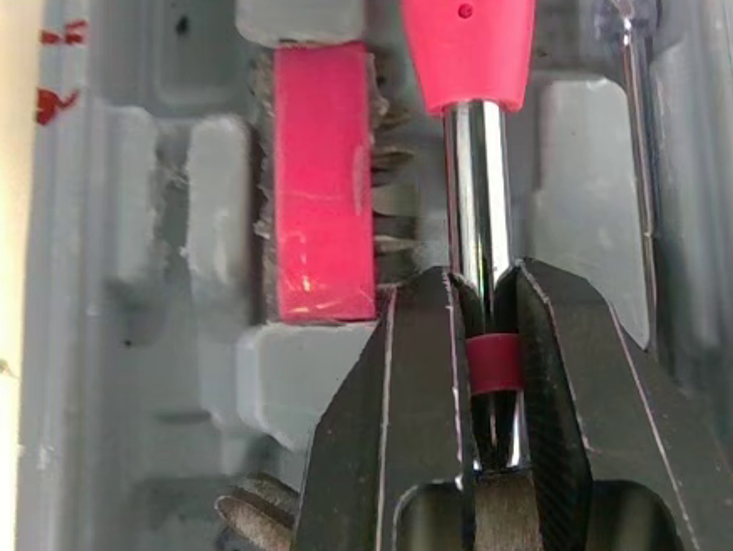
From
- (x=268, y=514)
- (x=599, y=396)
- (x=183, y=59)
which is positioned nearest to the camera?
(x=599, y=396)

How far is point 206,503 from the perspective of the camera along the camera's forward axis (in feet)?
0.38

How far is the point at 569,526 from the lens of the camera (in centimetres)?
6.2

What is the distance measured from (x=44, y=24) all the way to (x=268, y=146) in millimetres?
42

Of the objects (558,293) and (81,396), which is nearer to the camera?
(558,293)

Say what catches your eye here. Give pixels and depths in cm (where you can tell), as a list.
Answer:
- red bit holder (322, 181): 11.0 cm
- clear-handled screwdriver (620, 14)

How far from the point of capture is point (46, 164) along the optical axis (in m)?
0.11

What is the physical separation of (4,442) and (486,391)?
0.09 m

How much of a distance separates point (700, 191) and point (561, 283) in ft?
0.14

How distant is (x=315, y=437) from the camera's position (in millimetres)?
66

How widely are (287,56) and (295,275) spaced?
0.04m

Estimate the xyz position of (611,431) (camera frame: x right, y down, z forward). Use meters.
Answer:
(0.023, 0.015, 0.061)

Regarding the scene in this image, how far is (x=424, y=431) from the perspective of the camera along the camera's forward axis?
0.207 feet

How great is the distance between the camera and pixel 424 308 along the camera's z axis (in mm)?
84

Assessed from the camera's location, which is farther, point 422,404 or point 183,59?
point 183,59

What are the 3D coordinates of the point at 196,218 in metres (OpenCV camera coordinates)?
(-0.029, -0.010, 0.113)

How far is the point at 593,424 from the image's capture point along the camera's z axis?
6.1cm

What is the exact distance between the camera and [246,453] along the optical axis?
114mm
